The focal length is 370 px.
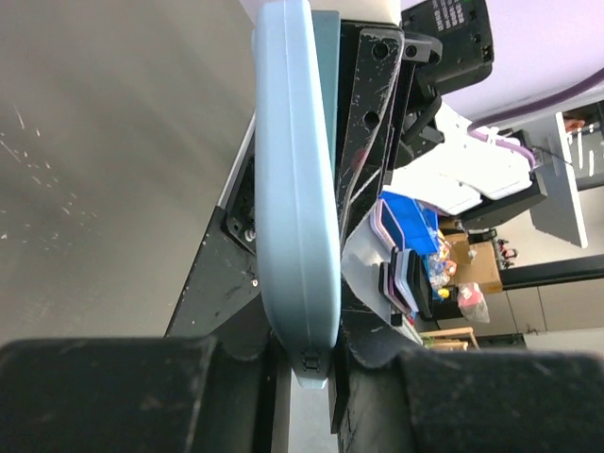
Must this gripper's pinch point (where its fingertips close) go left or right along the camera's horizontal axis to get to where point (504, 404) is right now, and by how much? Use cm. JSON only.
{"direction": "right", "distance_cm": 1.6}

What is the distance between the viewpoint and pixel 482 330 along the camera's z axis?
14.369ft

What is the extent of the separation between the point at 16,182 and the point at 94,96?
0.098 m

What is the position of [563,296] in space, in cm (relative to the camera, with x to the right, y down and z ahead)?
(284.3, 77.0, 403.4)

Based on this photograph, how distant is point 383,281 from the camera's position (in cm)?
75.5

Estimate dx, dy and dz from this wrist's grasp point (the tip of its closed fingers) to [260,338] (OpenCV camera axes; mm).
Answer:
(-11, 4, -72)

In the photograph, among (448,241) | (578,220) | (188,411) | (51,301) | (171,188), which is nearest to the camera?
(188,411)

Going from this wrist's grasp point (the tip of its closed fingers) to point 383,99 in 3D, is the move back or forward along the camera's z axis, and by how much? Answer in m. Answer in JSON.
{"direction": "forward", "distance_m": 0.034}

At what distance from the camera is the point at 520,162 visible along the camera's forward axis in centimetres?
43.2

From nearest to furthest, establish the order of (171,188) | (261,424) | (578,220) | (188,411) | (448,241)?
(188,411) → (261,424) → (171,188) → (578,220) → (448,241)

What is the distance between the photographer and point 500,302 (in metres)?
4.269

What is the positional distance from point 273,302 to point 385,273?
0.726 meters

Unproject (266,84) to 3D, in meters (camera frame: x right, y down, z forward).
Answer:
(-0.007, -0.026, 0.067)

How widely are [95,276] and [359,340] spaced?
246mm

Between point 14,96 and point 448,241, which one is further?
point 448,241

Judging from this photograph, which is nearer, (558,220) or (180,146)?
(180,146)

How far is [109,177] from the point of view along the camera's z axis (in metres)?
0.287

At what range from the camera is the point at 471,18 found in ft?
0.772

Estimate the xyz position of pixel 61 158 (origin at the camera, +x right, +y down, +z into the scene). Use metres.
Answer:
(-0.173, -0.049, 0.258)

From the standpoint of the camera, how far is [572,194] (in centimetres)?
81.9

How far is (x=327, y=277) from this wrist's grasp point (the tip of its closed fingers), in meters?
0.091

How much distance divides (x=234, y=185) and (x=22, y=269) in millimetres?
231

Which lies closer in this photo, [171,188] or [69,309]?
[69,309]

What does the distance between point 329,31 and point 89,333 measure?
242 mm

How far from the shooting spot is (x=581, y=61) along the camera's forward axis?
688 mm

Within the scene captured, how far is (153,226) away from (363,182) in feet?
0.636

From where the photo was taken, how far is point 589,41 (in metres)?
0.652
